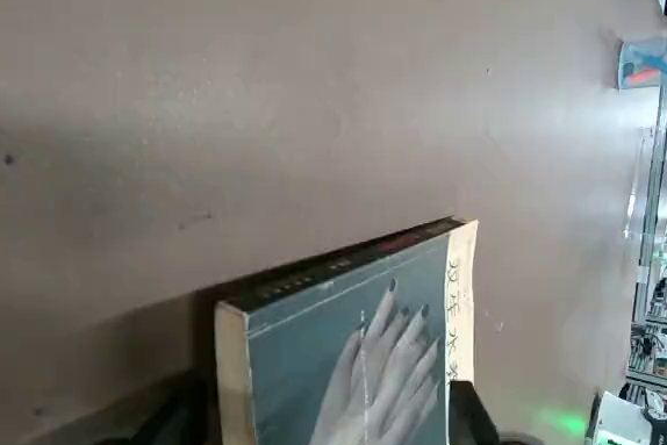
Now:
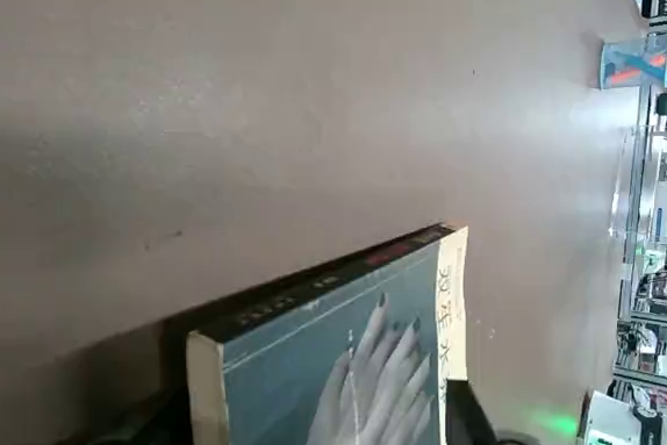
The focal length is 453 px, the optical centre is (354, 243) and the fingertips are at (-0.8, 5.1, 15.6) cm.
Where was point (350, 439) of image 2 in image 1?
[359, 413]
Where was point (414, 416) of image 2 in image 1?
[421, 398]
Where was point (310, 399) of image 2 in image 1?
[324, 371]
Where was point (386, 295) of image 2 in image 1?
[396, 281]
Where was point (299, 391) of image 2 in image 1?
[314, 363]
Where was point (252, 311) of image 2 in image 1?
[273, 287]
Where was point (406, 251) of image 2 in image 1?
[416, 241]
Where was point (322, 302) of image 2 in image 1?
[337, 283]
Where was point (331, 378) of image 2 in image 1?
[344, 354]
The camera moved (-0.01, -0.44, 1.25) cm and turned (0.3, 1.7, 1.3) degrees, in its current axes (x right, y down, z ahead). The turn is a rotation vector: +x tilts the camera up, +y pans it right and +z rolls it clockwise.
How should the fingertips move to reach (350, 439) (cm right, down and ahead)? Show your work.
In image 1: (359, 413)
Lens distortion: small
Without the rotation = (359, 413) rotated by (-0.3, -1.7, -1.3) degrees = (349, 416)
Shift in y = 416 - 439 = -23 px
Pixels from centre = 416 - 243 = 173 px
Depth = (focal length * move down - pixels from centre * move ahead) / shift = (453 * (-0.44) - 173 * 1.25) / (-23) = (-199.32 - 216.25) / (-23) = -415.57 / (-23) = 18.1 cm
Right of the camera = (x - centre x) * depth / focal length = (350 - 354) * 18.1 / 453 = -0.2 cm
Down from the camera = (y - centre y) * depth / focal length = (439 - 243) * 18.1 / 453 = 7.8 cm
From the fingertips = (right, down, depth) - fingertips = (-0.2, 7.8, 18.1) - (-0.8, 5.1, 15.6) = (0.6, 2.7, 2.5) cm
Between the fingers? no
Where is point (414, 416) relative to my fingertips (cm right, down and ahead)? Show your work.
In image 1: (421, 398)
Lens distortion: small
Without the rotation = (421, 398) rotated by (-0.3, -1.7, -1.3) degrees = (411, 399)
Shift in y = 399 - 416 = -17 px
Pixels from centre = 399 - 243 = 156 px
Depth = (focal length * move down - pixels from centre * move ahead) / shift = (453 * (-0.44) - 156 * 1.25) / (-17) = (-199.32 - 195) / (-17) = -394.32 / (-17) = 23.2 cm
Right of the camera = (x - centre x) * depth / focal length = (414 - 354) * 23.2 / 453 = 3.1 cm
Down from the camera = (y - centre y) * depth / focal length = (416 - 243) * 23.2 / 453 = 8.9 cm
From the fingertips = (right, down, depth) - fingertips = (3.1, 8.9, 23.2) - (-0.8, 5.1, 15.6) = (3.9, 3.8, 7.6) cm
Between the fingers? no
